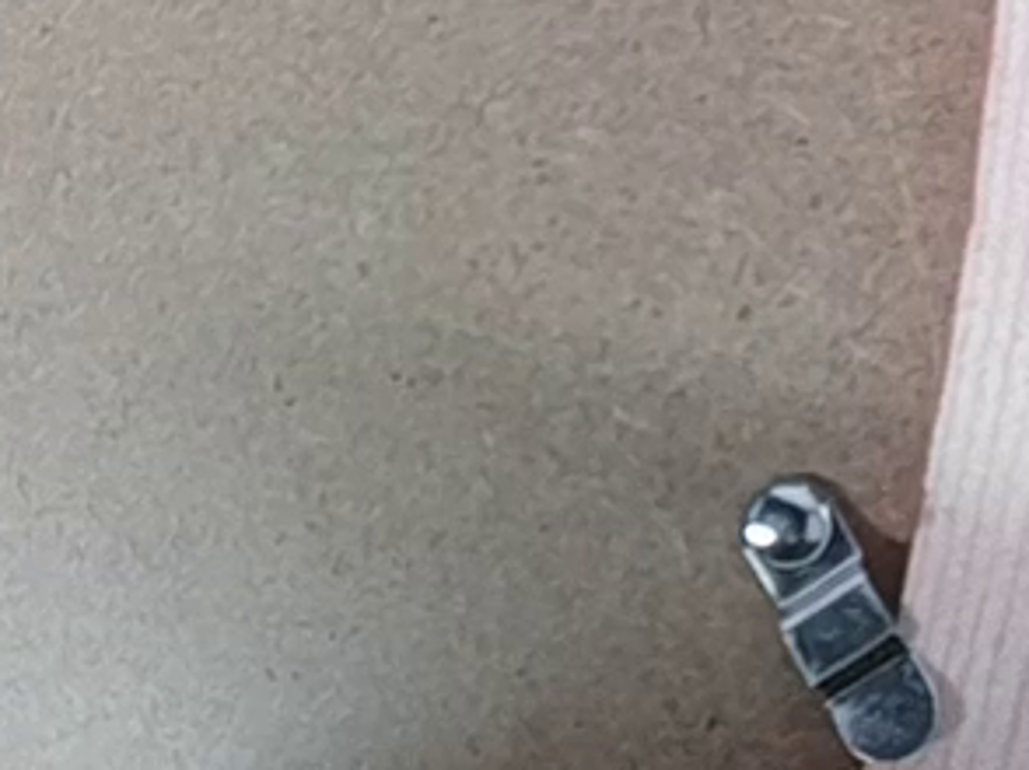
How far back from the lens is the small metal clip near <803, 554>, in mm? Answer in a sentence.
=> The z-distance from the camera to the small metal clip near <803, 554> is 99 millimeters.
